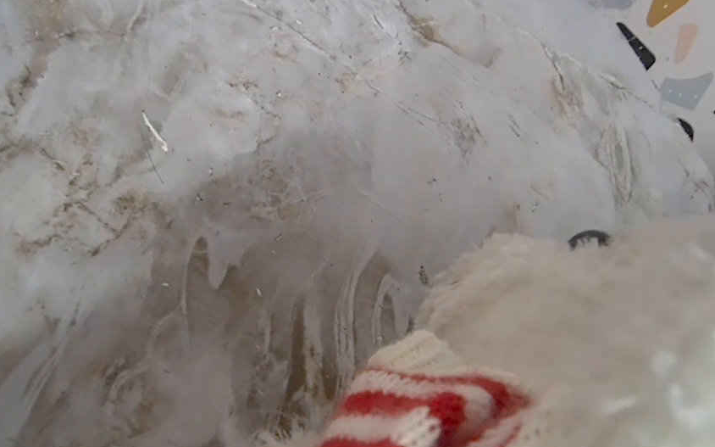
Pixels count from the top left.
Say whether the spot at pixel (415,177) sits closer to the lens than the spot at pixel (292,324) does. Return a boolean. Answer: False
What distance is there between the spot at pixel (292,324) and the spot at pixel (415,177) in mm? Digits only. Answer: 122
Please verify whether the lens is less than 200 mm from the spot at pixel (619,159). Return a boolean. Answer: False
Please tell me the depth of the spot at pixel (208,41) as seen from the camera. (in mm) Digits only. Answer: 278
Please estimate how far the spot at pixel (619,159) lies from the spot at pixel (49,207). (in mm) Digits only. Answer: 415
